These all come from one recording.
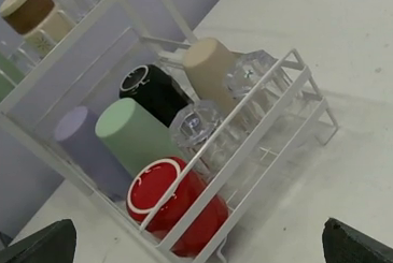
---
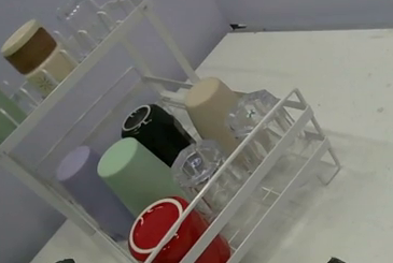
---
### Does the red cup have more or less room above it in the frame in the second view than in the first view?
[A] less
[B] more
B

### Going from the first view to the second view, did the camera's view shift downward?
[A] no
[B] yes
A

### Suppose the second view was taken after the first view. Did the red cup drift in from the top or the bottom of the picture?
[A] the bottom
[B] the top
B

